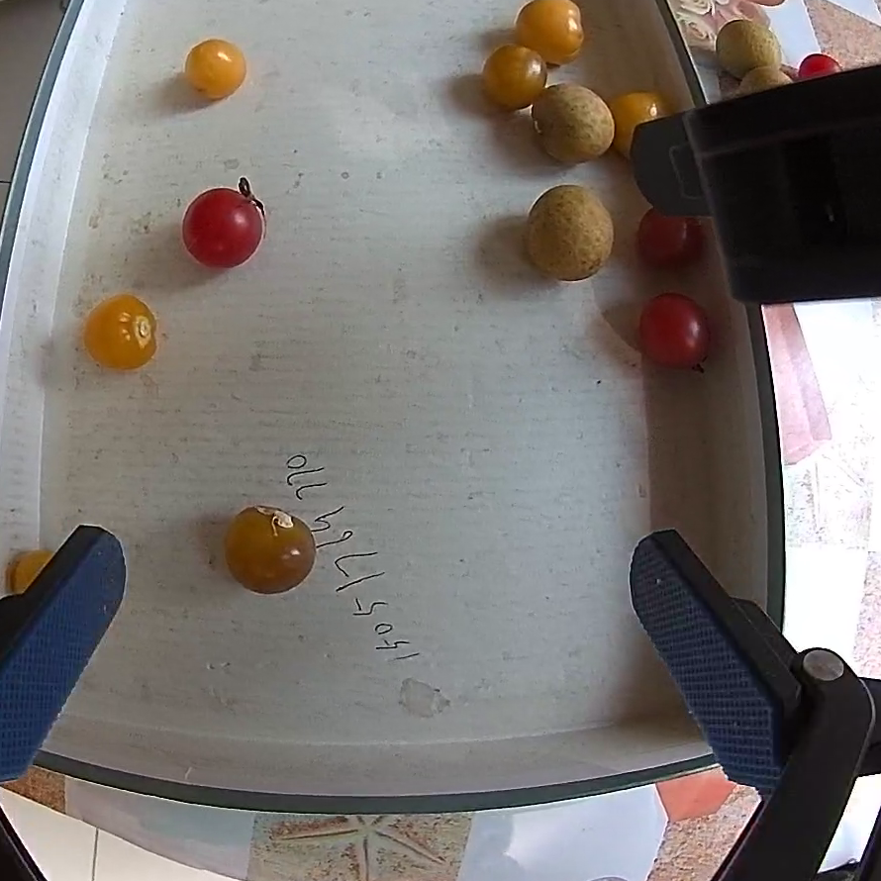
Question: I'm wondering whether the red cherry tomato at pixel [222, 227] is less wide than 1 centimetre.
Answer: Nope

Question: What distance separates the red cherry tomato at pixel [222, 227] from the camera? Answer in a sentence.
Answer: I'd estimate 16.0 centimetres.

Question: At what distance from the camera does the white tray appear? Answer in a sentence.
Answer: I'd estimate 16.8 centimetres.

